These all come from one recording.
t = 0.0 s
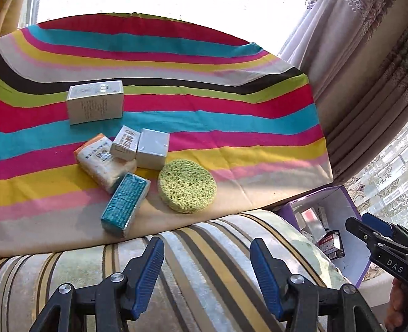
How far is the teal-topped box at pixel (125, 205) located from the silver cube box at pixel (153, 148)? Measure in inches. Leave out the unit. 3.4
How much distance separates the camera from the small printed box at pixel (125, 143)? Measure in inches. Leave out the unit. 8.5
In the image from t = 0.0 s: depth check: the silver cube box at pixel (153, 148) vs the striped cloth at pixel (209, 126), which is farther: striped cloth
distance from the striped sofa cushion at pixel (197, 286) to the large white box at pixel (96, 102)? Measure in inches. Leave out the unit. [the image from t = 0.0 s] 11.3
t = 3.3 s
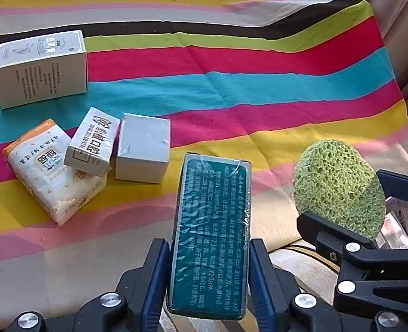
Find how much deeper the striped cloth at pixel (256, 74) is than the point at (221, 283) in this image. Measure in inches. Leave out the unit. 11.4
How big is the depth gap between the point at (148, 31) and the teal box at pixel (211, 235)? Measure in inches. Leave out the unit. 11.0
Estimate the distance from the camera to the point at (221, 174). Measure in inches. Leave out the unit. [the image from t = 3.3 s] 4.8
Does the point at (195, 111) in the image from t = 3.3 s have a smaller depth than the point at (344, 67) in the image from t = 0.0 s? yes
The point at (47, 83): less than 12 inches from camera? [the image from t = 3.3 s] yes
